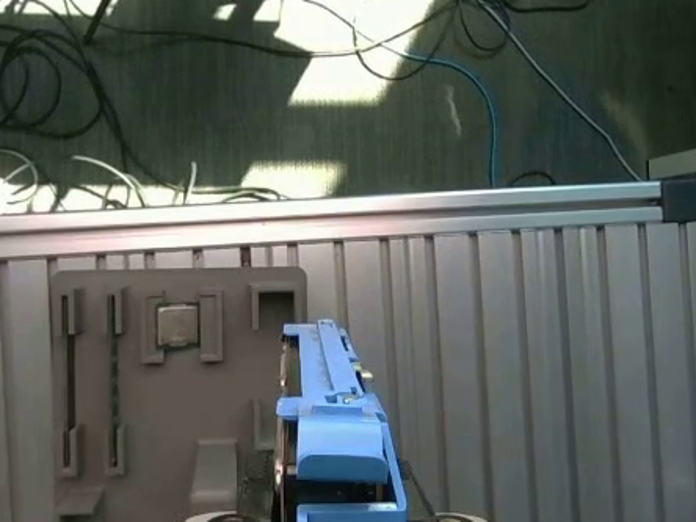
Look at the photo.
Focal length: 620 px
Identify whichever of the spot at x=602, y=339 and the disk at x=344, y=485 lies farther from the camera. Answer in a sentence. Between the spot at x=602, y=339 and the disk at x=344, y=485, the greater distance from the camera belongs to the spot at x=602, y=339.
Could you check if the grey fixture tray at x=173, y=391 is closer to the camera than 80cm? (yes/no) yes
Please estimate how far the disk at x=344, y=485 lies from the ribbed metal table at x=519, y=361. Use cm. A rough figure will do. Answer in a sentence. Measured point to point, the disk at x=344, y=485 and the ribbed metal table at x=519, y=361 are 47cm apart.
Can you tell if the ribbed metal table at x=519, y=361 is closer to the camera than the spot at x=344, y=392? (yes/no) no
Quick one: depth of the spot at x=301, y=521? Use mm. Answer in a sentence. The z-distance from the camera to the spot at x=301, y=521 is 111mm.
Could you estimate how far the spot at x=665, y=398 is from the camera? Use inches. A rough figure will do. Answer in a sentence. Looking through the camera, the spot at x=665, y=398 is about 23in away.
